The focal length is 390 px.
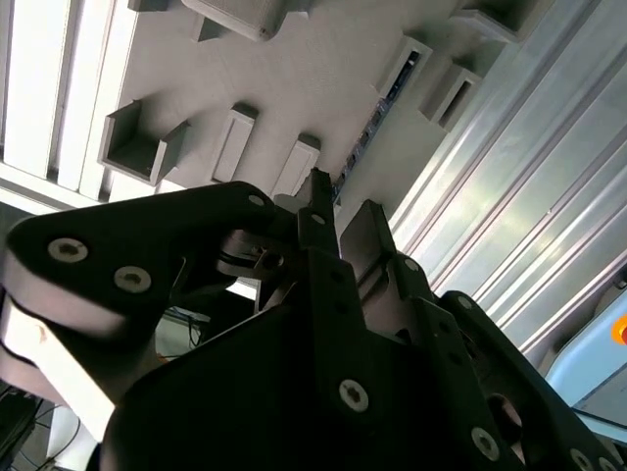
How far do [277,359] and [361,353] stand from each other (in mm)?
16

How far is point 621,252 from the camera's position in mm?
309

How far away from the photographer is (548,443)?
0.084m

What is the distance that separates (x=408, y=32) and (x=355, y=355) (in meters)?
0.217

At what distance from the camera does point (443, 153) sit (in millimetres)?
274

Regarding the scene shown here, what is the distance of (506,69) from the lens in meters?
0.244

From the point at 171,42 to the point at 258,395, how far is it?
23.8cm

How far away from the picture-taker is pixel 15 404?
1.666 metres

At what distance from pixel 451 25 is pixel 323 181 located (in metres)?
0.151

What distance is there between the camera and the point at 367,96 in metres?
0.250

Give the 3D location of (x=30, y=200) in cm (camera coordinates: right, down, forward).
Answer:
(-22.5, -2.5, 30.6)

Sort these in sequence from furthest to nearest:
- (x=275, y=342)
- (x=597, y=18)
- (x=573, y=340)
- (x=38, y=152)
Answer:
(x=573, y=340), (x=38, y=152), (x=597, y=18), (x=275, y=342)

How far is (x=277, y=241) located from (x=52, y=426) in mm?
2149

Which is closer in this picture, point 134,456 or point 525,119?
point 134,456

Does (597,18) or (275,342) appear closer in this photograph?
(275,342)

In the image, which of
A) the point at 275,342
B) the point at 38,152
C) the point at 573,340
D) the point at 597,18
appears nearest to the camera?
the point at 275,342

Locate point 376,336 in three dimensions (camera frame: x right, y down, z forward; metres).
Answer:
(0.015, 0.024, 0.091)

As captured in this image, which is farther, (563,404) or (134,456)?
(563,404)

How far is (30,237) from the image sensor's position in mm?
70

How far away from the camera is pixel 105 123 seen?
0.747 feet

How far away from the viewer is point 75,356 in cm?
6.7

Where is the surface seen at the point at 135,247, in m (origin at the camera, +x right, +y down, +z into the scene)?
(-0.036, 0.003, 0.079)

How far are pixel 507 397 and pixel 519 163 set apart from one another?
222 mm
